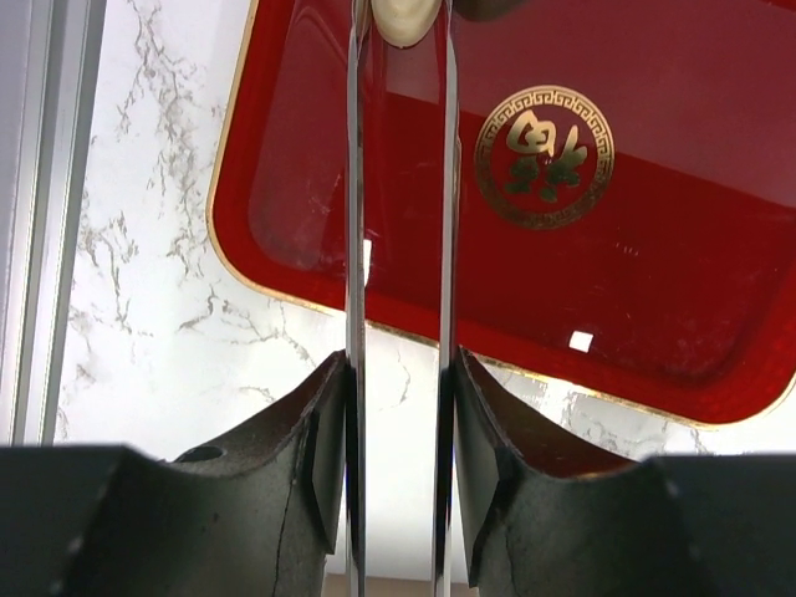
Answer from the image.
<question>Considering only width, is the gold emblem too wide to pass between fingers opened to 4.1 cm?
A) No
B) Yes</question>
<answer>B</answer>
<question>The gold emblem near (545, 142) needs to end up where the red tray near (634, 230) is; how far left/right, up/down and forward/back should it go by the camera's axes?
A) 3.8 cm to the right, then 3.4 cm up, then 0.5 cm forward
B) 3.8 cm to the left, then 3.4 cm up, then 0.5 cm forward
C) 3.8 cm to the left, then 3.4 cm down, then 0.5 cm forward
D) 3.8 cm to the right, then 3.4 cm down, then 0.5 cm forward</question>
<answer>D</answer>
